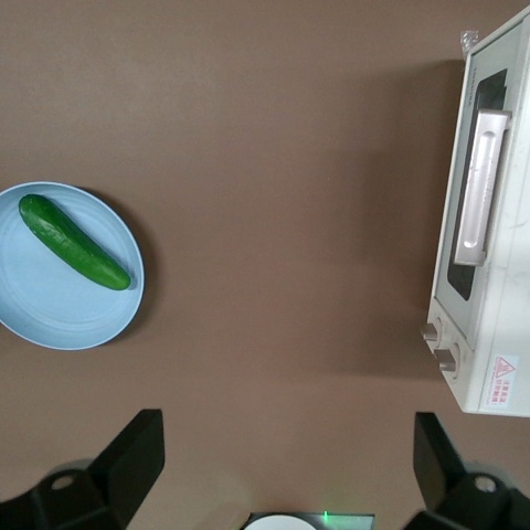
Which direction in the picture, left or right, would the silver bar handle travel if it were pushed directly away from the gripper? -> Right
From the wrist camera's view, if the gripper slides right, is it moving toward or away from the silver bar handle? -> Toward
